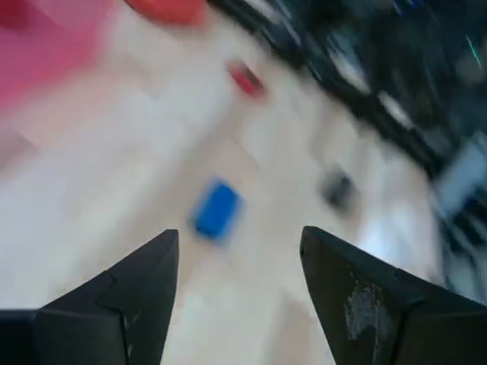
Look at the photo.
Input: whats the distance to the blue block from the gripper fingers
(1) 78 mm
(2) 132 mm
(3) 224 mm
Output: 3
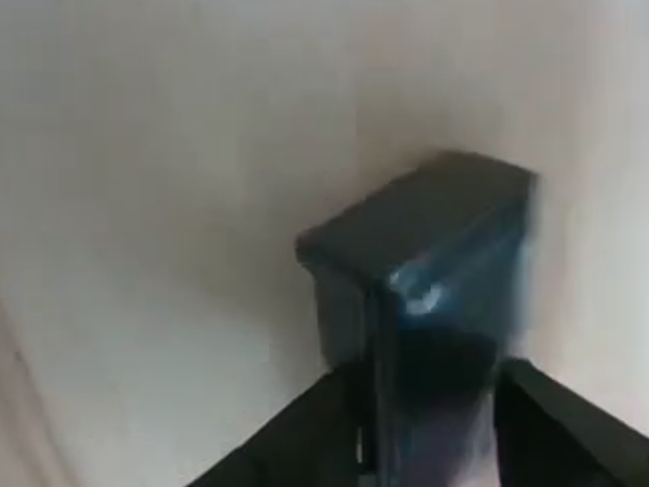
Input: whats the distance to the small black rectangular block at (423, 346) from the gripper fingers
Roughly is fine.
Output: 21 mm
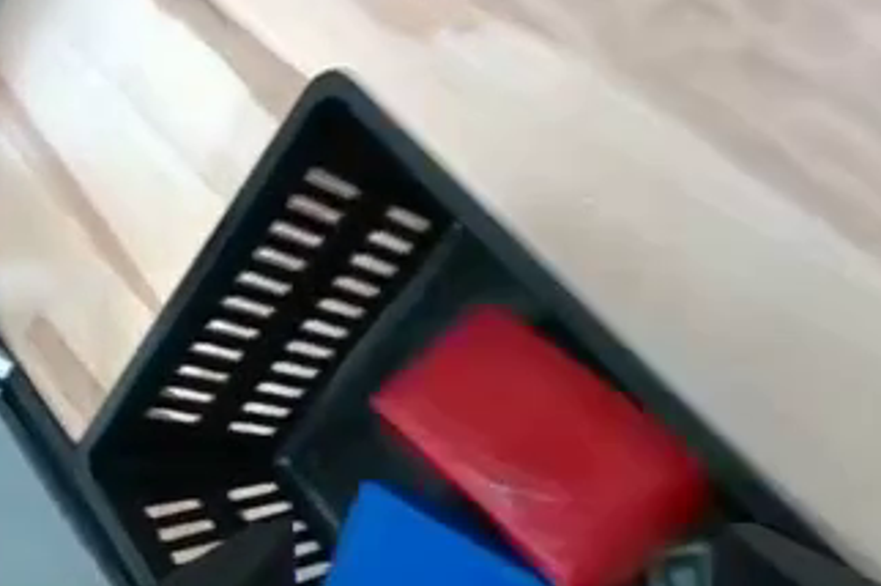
Input: whats the distance to the red block from the gripper fingers
(1) 63 mm
(2) 92 mm
Output: 1
